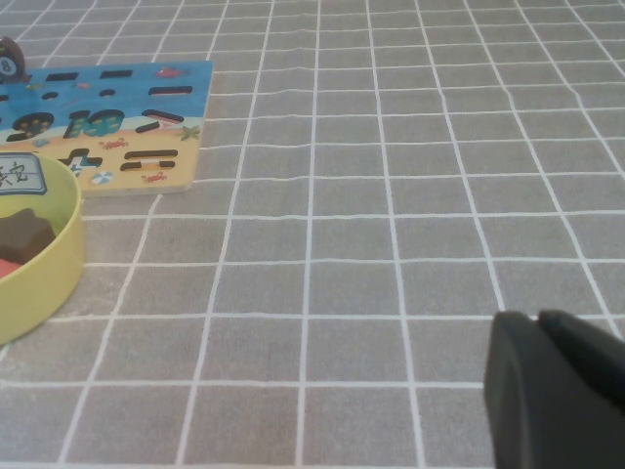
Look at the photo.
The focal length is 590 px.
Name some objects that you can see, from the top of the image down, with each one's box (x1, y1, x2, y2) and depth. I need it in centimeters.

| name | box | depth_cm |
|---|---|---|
| beach puzzle board | [0, 61, 213, 196] | 42.4 |
| yellow round container | [0, 154, 84, 344] | 26.9 |

